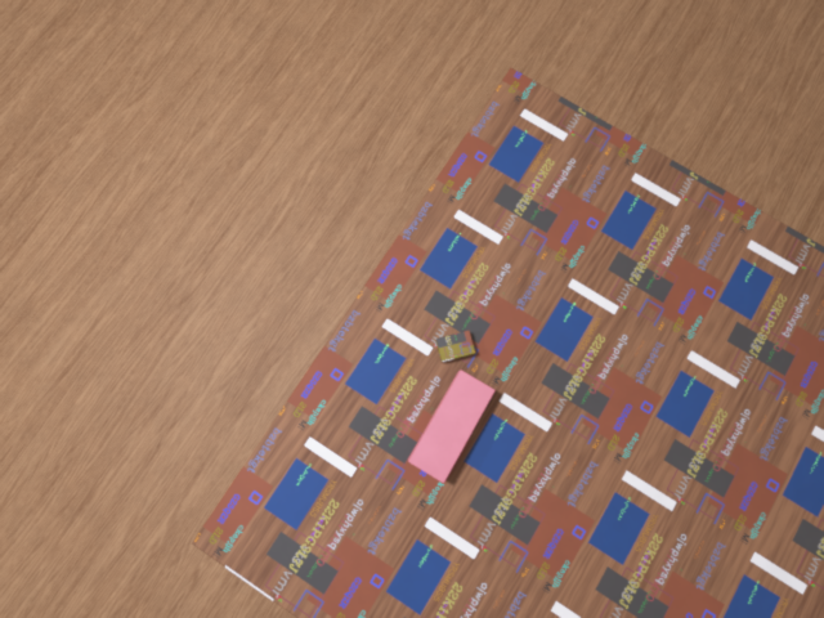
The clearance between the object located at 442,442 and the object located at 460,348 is 2.0 cm.
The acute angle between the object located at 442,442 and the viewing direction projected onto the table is 27 degrees.
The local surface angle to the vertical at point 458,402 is 90 degrees.
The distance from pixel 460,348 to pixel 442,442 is 14.8 cm.
